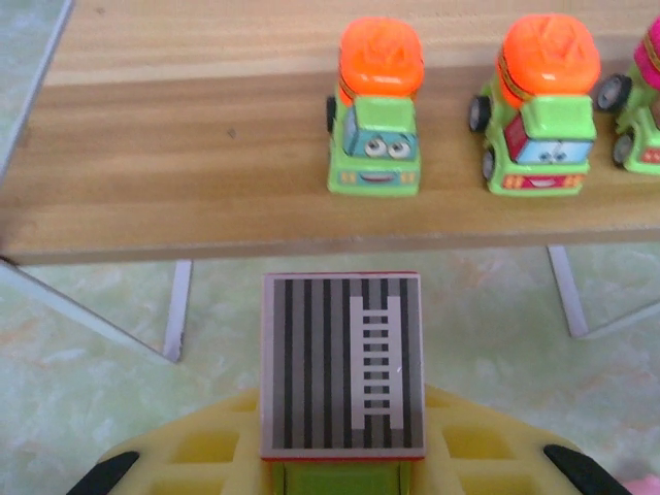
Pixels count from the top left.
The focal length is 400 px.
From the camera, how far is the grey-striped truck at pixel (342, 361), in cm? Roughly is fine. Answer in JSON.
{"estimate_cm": 7}

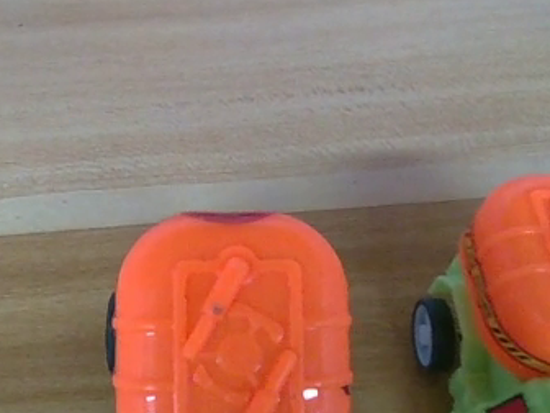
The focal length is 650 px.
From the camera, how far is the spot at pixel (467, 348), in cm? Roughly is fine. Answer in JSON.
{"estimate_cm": 10}

